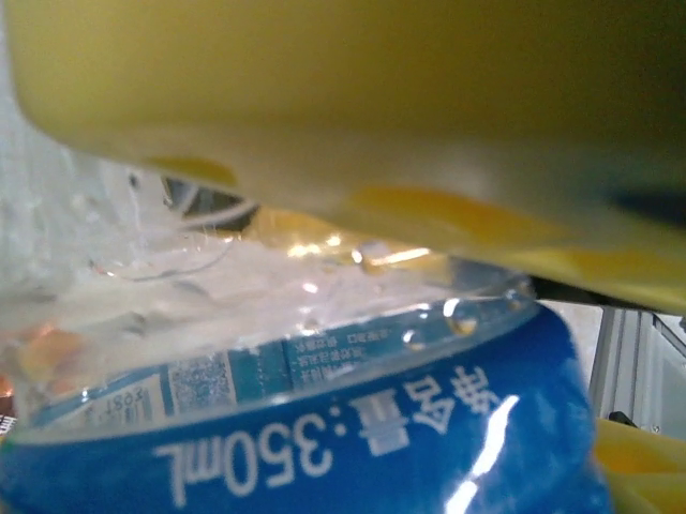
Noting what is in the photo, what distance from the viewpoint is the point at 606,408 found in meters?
0.457

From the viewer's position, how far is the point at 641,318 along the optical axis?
574mm

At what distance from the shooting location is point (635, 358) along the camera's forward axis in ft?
1.718

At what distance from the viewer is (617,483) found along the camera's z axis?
0.060 meters

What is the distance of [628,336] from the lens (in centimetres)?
53.8

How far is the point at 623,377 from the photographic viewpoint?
0.495 metres

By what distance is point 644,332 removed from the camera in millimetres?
563

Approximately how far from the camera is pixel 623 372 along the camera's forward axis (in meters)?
0.500
